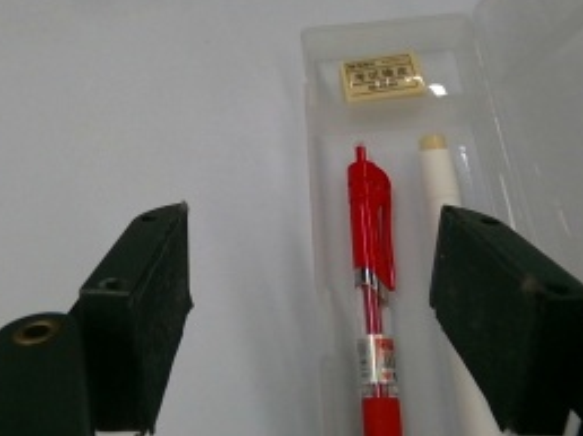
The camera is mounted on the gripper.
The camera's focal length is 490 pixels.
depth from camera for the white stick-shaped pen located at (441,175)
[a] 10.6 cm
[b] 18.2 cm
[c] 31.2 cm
b
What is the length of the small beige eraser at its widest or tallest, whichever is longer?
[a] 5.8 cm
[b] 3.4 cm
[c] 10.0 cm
b
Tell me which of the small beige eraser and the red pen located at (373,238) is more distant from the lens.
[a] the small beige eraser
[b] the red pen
a
